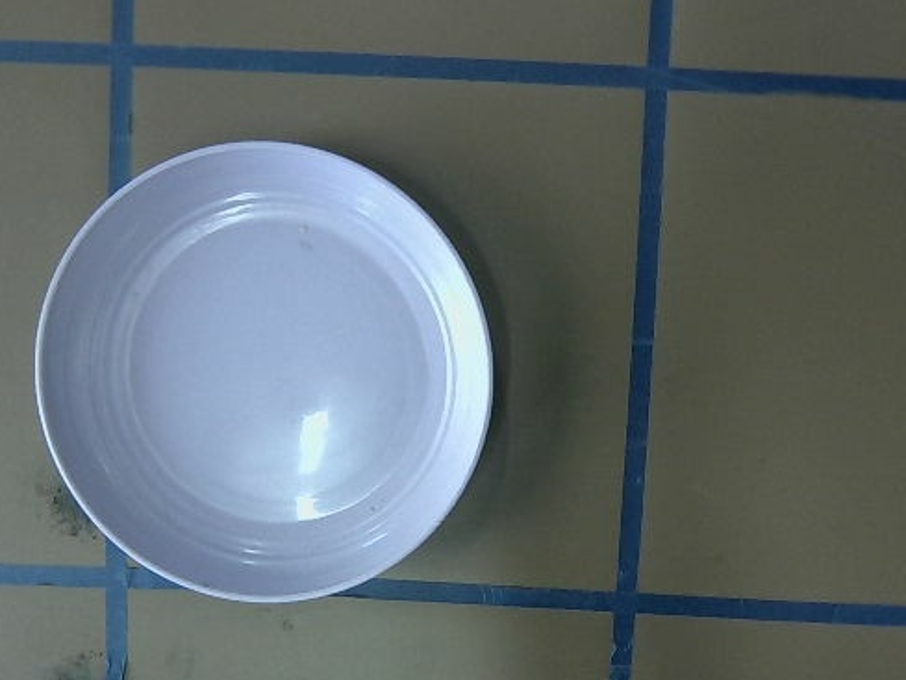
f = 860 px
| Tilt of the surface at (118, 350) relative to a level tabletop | 23 deg |
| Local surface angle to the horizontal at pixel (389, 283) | 7 deg |
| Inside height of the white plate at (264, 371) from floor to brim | 2 cm |
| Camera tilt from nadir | 3 deg |
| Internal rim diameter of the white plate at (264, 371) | 19 cm |
